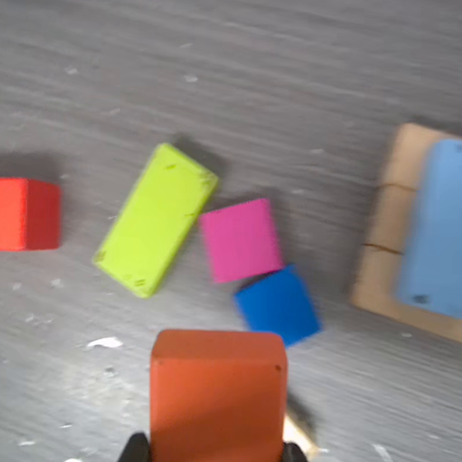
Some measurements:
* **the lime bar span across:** 3.1 cm
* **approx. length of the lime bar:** 6.2 cm
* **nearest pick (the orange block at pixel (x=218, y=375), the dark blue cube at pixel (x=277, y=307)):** The orange block
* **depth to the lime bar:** 17.6 cm
